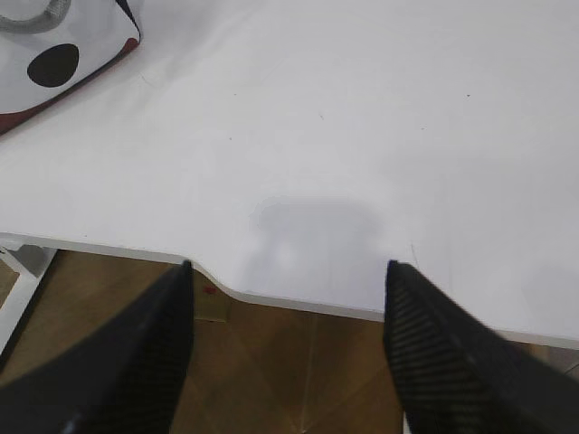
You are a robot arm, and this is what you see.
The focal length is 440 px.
I want to know how far the lunch bag at (64, 54) is from the camera. Tell me briefly. Answer: 44.0 cm or so.
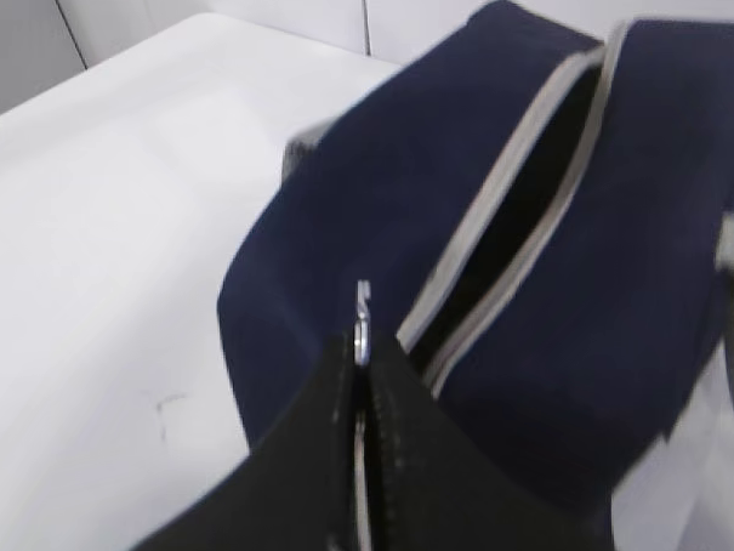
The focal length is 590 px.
I want to know how far pixel (120, 512) is from the camera. Tell me briefly. Answer: 33.3 cm or so.
